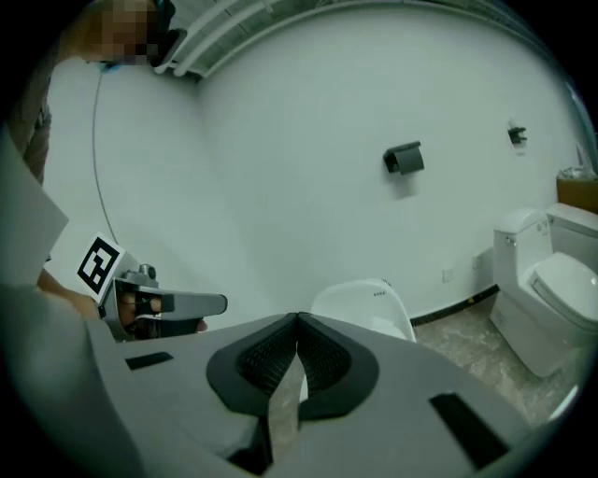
> Please report the distance between the lens and the spot at (361, 161). Answer in cm. No need to be exact. Tell me briefly.
Estimated at 65 centimeters.
> Does this frame include the lid?
yes
> What distance separates the spot at (335, 231) from the spot at (286, 274)? Answer in cm. No need to be exact. Tell me briefly.
Around 45 centimeters.
